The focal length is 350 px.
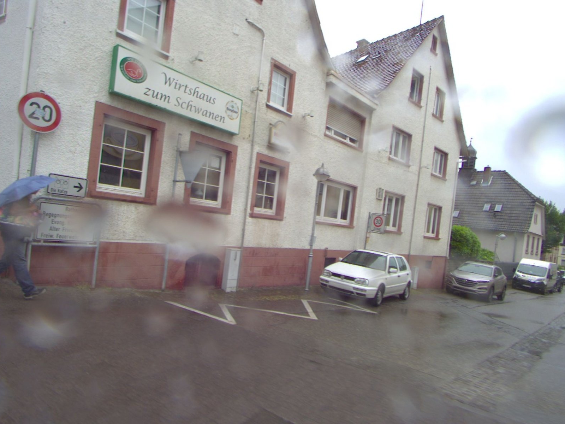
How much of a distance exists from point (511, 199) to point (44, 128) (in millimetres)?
39162

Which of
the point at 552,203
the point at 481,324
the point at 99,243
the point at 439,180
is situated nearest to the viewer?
the point at 99,243

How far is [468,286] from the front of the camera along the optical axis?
53.8ft

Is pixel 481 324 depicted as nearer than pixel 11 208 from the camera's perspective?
No

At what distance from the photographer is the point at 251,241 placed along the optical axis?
9.04m

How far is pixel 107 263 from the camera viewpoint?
6.19 meters

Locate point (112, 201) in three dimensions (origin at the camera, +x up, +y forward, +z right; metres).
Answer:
(0.18, 6.19, -3.10)

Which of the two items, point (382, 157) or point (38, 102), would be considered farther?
point (382, 157)

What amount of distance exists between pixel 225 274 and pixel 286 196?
2.89 meters

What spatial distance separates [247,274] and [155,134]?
4.07 m

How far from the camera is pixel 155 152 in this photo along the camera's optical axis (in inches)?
270

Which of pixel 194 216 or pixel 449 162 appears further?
pixel 449 162

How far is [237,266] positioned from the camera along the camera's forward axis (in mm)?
8406

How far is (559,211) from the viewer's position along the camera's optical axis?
131ft

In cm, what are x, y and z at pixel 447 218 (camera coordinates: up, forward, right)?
(-35, 1853, 852)

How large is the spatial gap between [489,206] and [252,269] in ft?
128

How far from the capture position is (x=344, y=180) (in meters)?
12.4

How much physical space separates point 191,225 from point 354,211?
7257 millimetres

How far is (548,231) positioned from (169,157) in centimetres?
4436

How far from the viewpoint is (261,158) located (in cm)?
914

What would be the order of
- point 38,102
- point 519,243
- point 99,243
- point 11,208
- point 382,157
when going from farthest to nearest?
point 519,243 → point 382,157 → point 99,243 → point 38,102 → point 11,208

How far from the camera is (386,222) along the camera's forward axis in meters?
12.7

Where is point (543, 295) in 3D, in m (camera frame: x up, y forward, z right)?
(-5.86, 26.22, 18.87)
